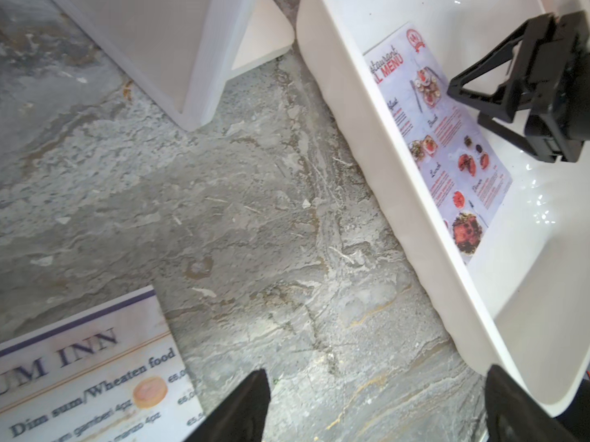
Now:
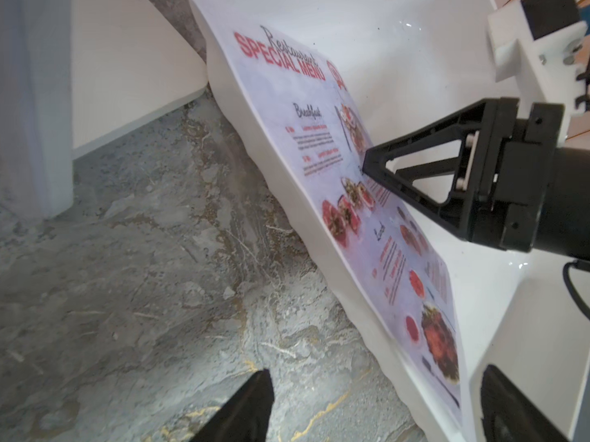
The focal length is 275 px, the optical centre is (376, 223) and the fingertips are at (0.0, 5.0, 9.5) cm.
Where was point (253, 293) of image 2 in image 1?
[323, 207]
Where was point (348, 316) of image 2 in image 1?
[395, 236]
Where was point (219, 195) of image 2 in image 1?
[299, 129]
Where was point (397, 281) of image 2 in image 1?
[441, 201]
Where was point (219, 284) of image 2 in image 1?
[299, 196]
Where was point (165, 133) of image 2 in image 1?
[263, 78]
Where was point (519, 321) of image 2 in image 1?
[544, 275]
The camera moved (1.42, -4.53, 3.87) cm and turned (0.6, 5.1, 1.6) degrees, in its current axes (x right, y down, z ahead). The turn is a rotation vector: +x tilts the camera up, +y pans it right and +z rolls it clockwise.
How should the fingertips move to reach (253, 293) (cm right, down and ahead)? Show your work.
Same point in image 1: (323, 207)
Lens distortion: small, but non-square pixels can throw off triangulation
Depth by eye ≈ 15.9 cm
Right of the camera ≈ -7.1 cm
Down from the camera ≈ 3.8 cm
From the fingertips = (right, down, depth) - fingertips = (-7.1, 3.8, 15.9) - (0.0, 5.0, 9.5) = (-7.1, -1.2, 6.4) cm
If I closed now, would that point be between the fingertips? no
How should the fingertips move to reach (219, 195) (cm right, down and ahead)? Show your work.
Same point in image 1: (299, 129)
Lens distortion: small, but non-square pixels can throw off triangulation
Depth by eye ≈ 15.6 cm
Right of the camera = (x - centre x) · depth / focal length = (219 - 376) · 15.6 / 275 = -8.9 cm
Down from the camera = (y - centre y) · depth / focal length = (195 - 223) · 15.6 / 275 = -1.6 cm
From the fingertips = (right, down, depth) - fingertips = (-8.9, -1.6, 15.6) - (0.0, 5.0, 9.5) = (-8.9, -6.6, 6.1) cm
If I closed now, would that point be between the fingertips? no
